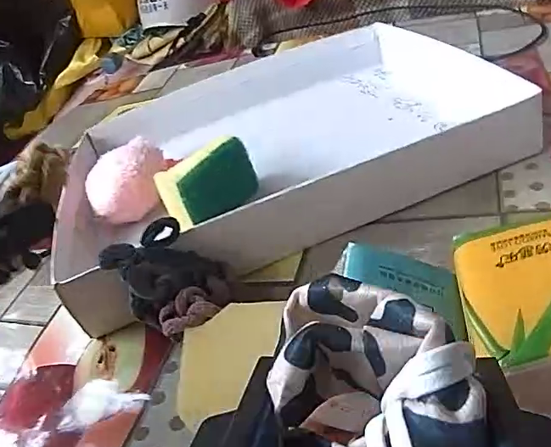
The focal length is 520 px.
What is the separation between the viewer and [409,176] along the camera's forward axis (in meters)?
0.28

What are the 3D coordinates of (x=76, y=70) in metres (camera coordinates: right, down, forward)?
(-0.427, -0.315, 1.015)

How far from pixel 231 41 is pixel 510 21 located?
478 mm

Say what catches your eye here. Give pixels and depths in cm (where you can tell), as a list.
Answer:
- crumpled black-and-white patterned scarf [384, 408]
- shallow white cardboard box [384, 204]: 28.3 cm
- yellow tissue pack [536, 298]: 14.4 cm

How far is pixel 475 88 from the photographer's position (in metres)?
0.34

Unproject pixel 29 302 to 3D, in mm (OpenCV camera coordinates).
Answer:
(-173, 52, 333)

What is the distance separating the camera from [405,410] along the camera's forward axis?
8.5 centimetres

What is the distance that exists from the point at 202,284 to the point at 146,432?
0.08 metres

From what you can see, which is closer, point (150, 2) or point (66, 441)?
point (66, 441)

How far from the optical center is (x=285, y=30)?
0.74m

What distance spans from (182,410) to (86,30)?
1.04 m

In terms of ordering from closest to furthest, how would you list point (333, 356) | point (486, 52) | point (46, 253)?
1. point (333, 356)
2. point (46, 253)
3. point (486, 52)

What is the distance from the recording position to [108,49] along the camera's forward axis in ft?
3.44

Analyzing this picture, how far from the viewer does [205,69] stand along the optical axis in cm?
70.2

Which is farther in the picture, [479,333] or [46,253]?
[46,253]

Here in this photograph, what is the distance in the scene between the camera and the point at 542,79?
39.0 cm

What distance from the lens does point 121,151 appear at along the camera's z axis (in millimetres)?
369

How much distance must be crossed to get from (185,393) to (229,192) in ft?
0.53
